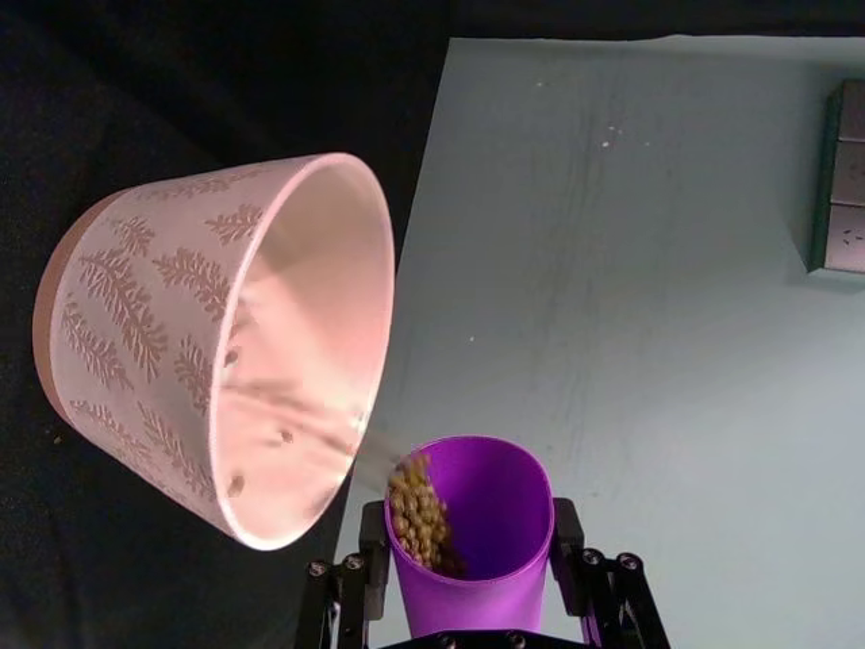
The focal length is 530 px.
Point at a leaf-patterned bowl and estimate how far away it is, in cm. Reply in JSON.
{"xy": [211, 314], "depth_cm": 12.4}
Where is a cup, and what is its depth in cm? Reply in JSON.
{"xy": [493, 487], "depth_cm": 17.0}
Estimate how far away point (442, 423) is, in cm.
76.1
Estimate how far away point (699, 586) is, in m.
0.673
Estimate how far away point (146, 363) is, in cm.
13.2
